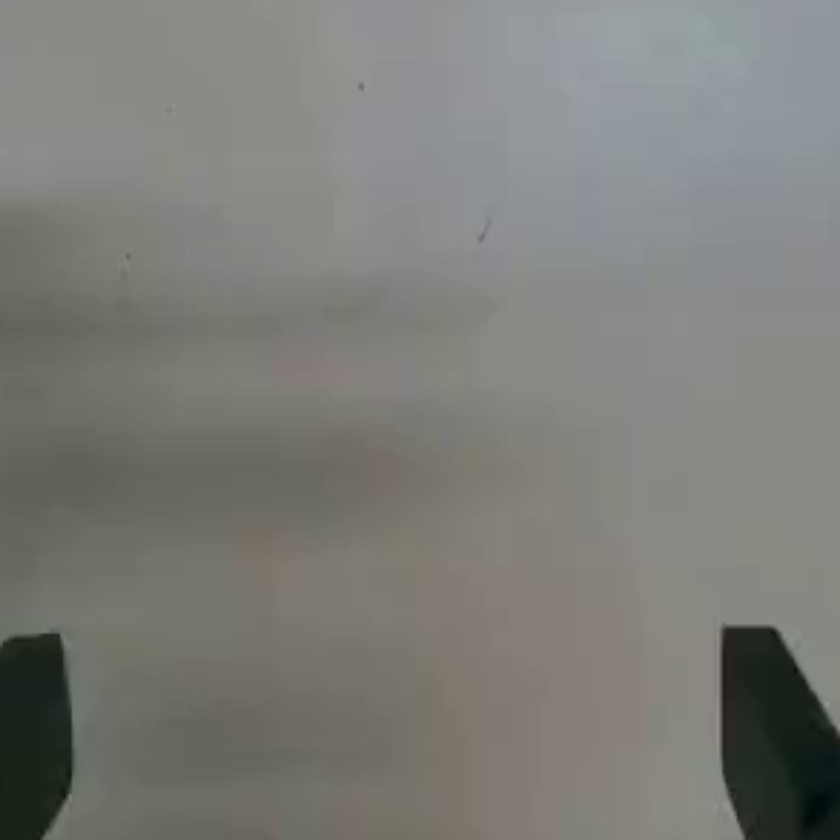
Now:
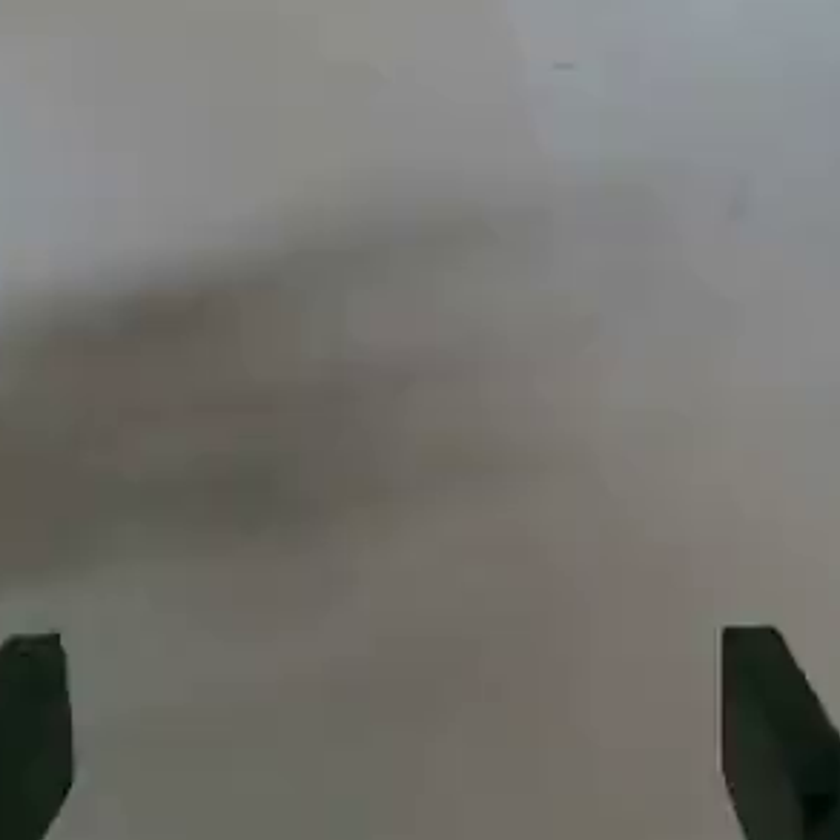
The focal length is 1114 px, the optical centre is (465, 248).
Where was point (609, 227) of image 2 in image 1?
[372, 231]
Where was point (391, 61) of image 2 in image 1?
[218, 59]
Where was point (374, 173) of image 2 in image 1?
[186, 148]
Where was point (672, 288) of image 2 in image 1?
[414, 290]
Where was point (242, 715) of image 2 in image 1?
out of view
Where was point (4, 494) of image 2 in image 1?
out of view
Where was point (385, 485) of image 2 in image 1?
[144, 417]
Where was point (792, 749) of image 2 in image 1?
on the gripper
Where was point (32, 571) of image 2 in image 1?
out of view
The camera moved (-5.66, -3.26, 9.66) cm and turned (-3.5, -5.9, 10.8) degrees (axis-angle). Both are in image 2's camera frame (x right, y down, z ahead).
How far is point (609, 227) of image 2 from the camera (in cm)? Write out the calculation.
In image 1: (372, 231)
Lens distortion: small
Corrected for the turn = (372, 231) rotated by (3.5, 5.9, -10.8) degrees = (478, 170)
Disparity in x = 478 - 609 = -131 px
Pixels from centre = 478 - 465 = 13 px
Depth = (focal length · move right - pixels from centre · move ahead) / disparity = (1114 · (-5.66) - 13 · 9.66) / (-131) = (-6305.24 - 125.58) / (-131) = -6430.82 / (-131) = 49.1 cm
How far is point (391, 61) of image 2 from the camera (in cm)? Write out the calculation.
In image 1: (218, 59)
Lens distortion: small
Corrected for the turn = (218, 59) rotated by (3.5, 5.9, -10.8) degrees = (296, 32)
Disparity in x = 296 - 391 = -95 px
Pixels from centre = 296 - 465 = -169 px
Depth = (focal length · move right - pixels from centre · move ahead) / disparity = (1114 · (-5.66) - (-169) · 9.66) / (-95) = (-6305.24 - (-1632.54)) / (-95) = -4672.7 / (-95) = 49.2 cm
